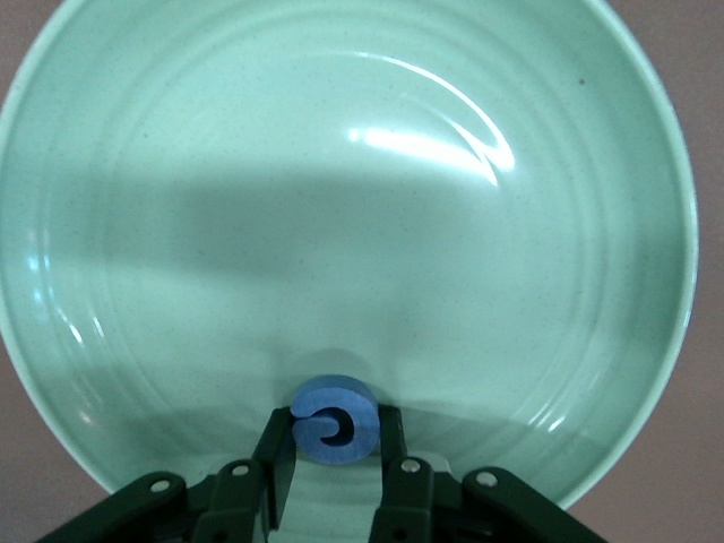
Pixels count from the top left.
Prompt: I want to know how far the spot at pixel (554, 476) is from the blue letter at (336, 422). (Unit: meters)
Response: 0.071m

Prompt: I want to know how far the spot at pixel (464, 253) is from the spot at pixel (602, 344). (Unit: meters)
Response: 0.051m

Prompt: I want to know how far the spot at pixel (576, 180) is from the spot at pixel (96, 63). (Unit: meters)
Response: 0.140m

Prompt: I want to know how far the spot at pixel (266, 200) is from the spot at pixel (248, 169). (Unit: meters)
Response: 0.011m

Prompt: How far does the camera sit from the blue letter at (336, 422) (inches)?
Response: 5.8in

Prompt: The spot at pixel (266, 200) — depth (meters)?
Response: 0.139m

